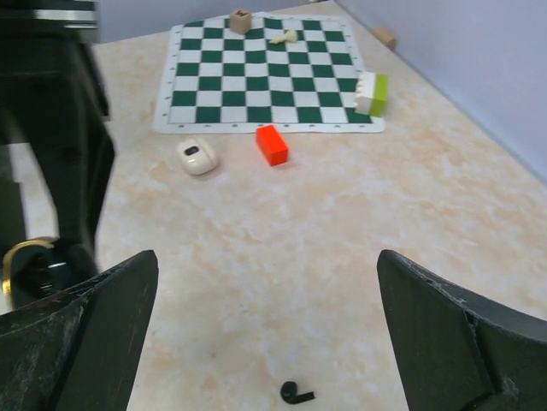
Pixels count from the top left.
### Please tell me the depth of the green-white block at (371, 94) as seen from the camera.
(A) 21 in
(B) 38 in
A

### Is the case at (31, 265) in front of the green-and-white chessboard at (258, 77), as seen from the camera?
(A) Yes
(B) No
A

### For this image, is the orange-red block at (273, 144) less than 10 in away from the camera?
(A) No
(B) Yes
A

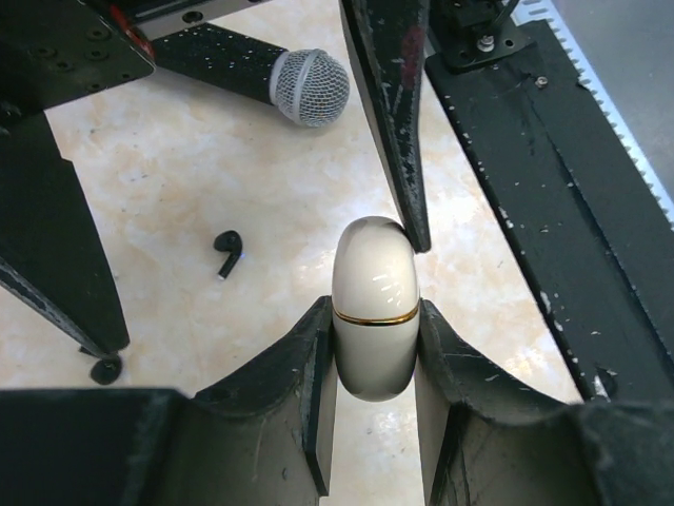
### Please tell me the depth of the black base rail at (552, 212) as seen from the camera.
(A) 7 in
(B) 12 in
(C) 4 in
B

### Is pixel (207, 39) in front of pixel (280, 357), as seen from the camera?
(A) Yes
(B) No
B

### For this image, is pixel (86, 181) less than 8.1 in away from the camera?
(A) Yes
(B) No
B

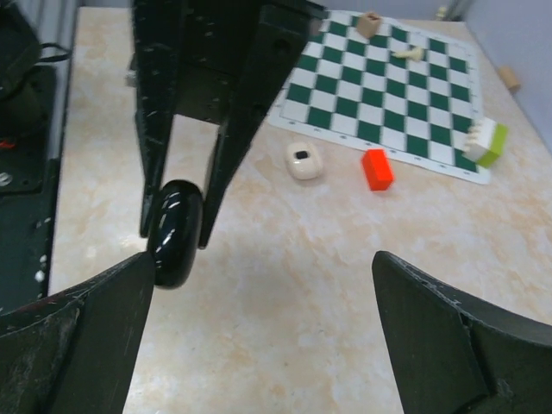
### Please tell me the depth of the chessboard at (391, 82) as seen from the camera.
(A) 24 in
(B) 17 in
A

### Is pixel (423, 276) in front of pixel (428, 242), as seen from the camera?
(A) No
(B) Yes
B

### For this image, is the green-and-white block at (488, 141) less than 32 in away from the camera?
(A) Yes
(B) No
A

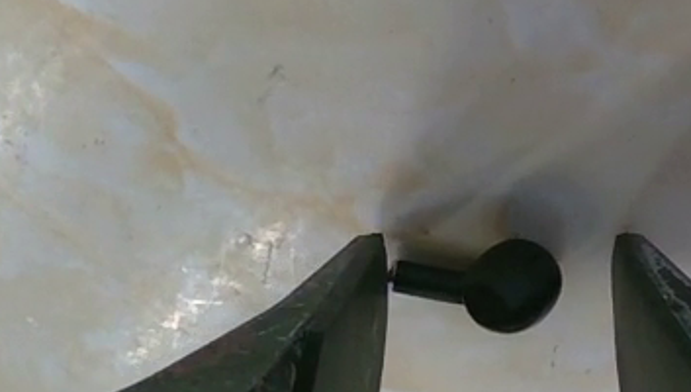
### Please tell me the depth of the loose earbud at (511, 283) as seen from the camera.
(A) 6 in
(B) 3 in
A

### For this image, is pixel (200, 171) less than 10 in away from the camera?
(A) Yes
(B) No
A

